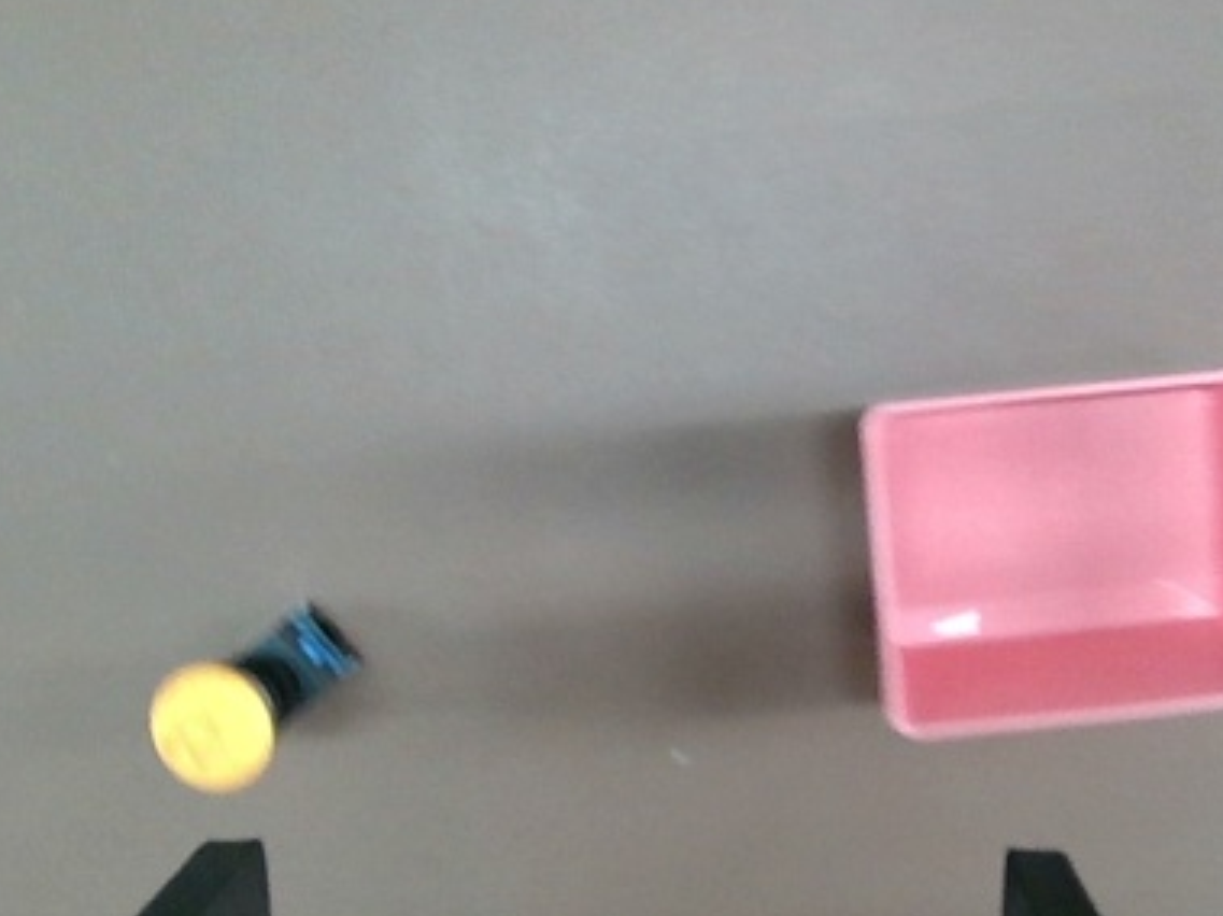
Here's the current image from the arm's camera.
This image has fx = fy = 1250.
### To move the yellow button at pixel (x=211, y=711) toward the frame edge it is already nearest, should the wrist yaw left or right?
right

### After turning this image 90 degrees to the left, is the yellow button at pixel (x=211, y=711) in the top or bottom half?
bottom

